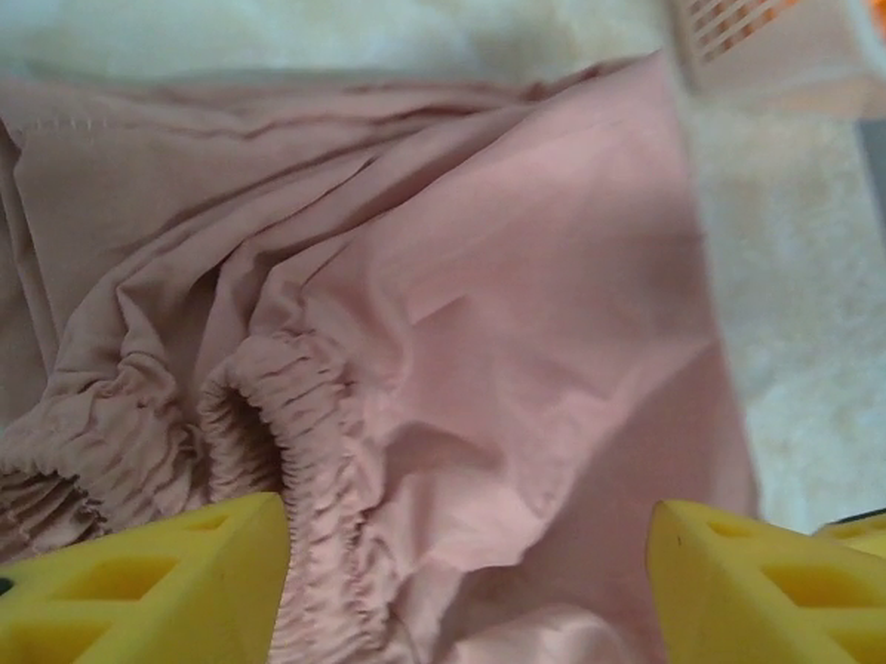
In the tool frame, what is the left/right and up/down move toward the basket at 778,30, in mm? right: 158 millimeters, then up: 72 millimeters
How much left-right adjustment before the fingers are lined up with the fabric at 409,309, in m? left: 0.019 meters
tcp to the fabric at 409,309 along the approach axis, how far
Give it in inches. 4.0 inches
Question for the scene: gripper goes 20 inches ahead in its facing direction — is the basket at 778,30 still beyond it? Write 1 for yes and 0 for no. 0
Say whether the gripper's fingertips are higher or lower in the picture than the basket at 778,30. lower
